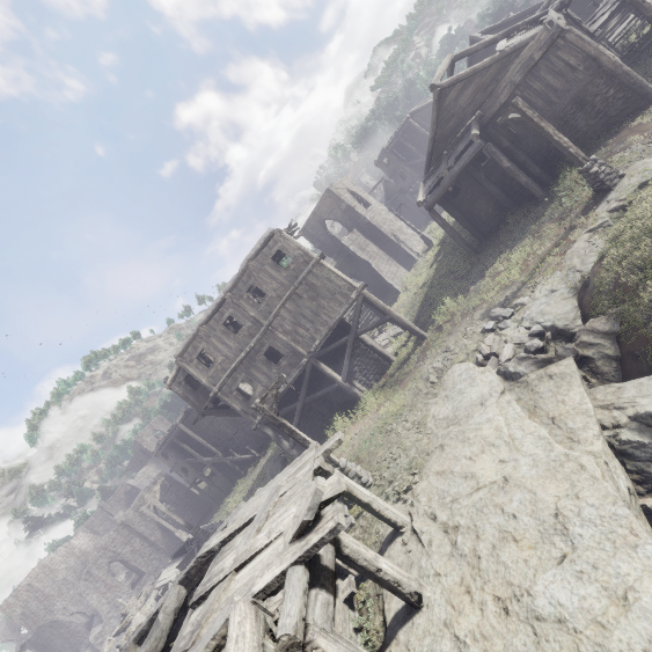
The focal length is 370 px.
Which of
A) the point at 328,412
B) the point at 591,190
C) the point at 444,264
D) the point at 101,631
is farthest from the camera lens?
the point at 101,631

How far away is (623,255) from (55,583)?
73438 millimetres

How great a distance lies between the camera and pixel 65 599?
5318 cm

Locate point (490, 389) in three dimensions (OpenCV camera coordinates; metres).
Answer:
(4.93, 1.89, 10.95)

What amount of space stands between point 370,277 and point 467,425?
28945 mm

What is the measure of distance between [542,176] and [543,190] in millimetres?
1809

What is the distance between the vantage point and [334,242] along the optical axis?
38493 millimetres

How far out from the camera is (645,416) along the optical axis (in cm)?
701

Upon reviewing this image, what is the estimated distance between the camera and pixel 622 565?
4.83m

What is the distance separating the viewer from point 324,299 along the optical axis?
20132 millimetres

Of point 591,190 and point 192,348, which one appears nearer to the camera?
point 591,190

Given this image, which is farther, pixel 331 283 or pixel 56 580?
pixel 56 580

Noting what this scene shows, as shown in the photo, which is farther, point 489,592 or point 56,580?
point 56,580

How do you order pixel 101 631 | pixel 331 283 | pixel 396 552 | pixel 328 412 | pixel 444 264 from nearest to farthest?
1. pixel 396 552
2. pixel 331 283
3. pixel 328 412
4. pixel 444 264
5. pixel 101 631

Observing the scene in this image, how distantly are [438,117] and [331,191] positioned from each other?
16883 mm

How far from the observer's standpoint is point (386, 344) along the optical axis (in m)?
25.0

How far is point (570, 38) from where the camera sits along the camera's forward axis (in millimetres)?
15672

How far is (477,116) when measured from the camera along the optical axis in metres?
19.1

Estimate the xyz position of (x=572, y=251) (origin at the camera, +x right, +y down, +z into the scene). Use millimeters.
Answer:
(8692, -2623, 12676)

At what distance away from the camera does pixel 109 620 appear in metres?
39.3

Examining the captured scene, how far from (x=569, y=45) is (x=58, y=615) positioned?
3097 inches

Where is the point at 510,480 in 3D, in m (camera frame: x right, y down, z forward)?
(3.79, 3.15, 7.54)

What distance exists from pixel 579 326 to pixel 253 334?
49.1 feet
